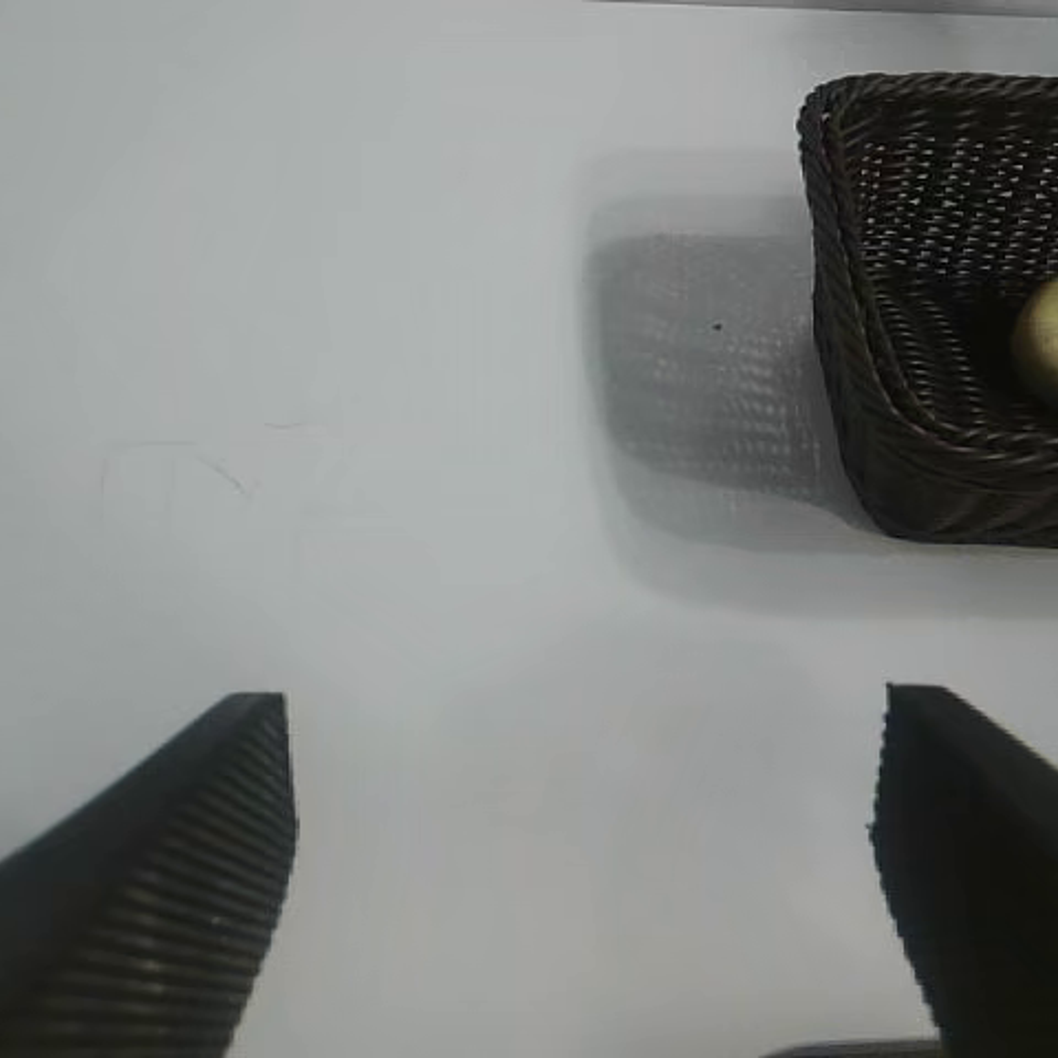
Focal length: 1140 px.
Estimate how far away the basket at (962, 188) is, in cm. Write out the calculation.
Real size ≈ 18.6 cm
Edge pixels: (1042, 80), (1042, 545)
Apparent size = 545 - 80 = 465 px
Depth = focal length * real size / apparent size = 1140 * 18.6 / 465 = 45.6 cm
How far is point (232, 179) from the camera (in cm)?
53.7
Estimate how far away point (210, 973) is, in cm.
9.7
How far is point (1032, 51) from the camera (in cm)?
66.5
